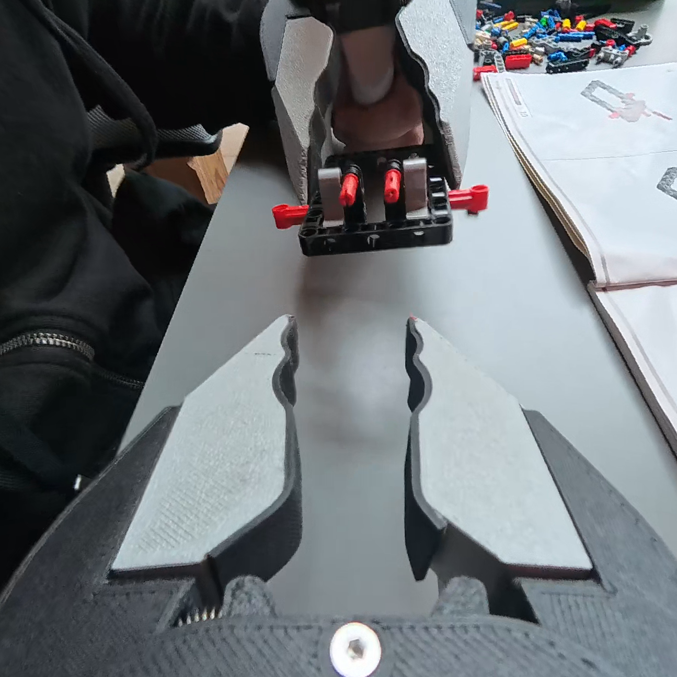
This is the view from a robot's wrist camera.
- 3D distance between point (643,104) and the booklet near (666,164): 0.089 metres
- 3D distance between point (513,99) and point (11,632): 0.443 metres
- 3D distance between point (377,550) and point (359,459): 0.039 metres
- 3D distance between point (298,20) and point (604,532): 0.247 metres
- farthest of point (643,104) and the booklet near (666,164): point (643,104)
- range to point (11,632): 0.054 metres
- camera-to-point (298,20) distance: 0.216 metres
